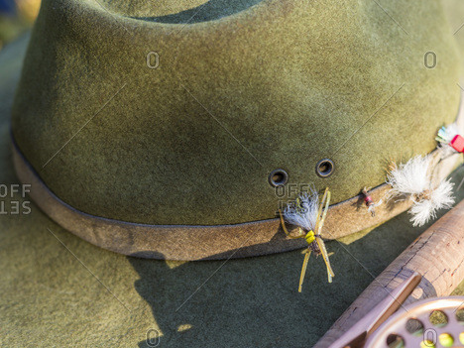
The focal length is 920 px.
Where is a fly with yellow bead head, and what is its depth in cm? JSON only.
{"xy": [308, 226], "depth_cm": 33.9}
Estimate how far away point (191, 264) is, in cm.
35.4
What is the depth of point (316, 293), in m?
0.345
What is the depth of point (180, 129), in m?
0.328
